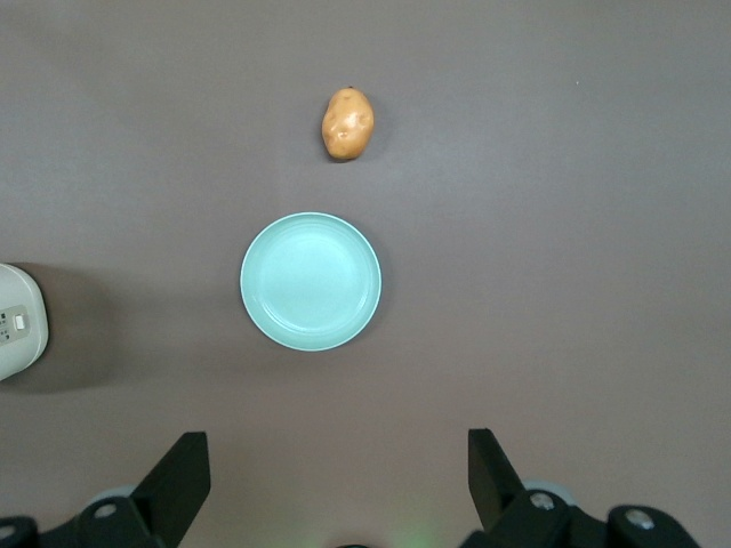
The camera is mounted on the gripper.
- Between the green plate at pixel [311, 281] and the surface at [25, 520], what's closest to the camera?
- the surface at [25, 520]
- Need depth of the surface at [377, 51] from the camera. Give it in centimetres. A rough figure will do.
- 61 centimetres
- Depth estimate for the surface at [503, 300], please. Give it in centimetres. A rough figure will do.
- 66 centimetres
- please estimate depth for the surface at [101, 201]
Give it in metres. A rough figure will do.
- 0.62 metres
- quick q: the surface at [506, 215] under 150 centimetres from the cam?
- yep
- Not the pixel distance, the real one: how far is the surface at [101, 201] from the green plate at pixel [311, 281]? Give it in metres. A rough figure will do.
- 0.32 metres
